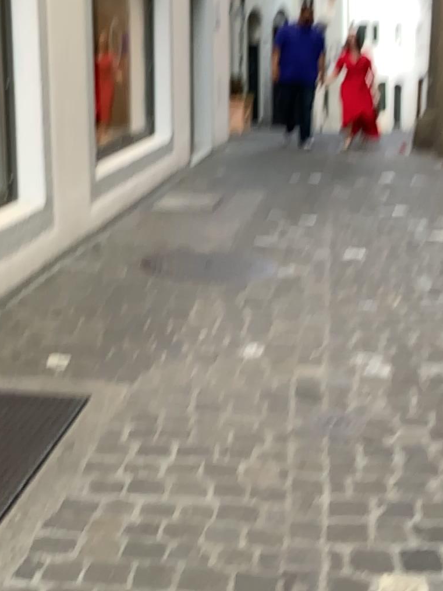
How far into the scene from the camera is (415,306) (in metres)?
4.17

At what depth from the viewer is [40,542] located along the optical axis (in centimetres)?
238

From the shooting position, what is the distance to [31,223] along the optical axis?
4516 mm

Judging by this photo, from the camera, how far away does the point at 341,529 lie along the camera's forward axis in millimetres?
2443

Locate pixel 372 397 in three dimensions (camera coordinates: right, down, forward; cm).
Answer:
(51, 34, 326)

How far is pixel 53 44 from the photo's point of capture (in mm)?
4595

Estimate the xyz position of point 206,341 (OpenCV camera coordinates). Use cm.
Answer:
(-6, 18, 385)

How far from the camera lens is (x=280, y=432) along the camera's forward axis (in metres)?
2.99

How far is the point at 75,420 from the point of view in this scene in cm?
308

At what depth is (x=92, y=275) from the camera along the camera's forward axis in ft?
15.5

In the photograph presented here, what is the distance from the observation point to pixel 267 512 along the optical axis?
2.53 metres

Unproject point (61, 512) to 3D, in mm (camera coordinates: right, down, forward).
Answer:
(-417, 560, 2522)
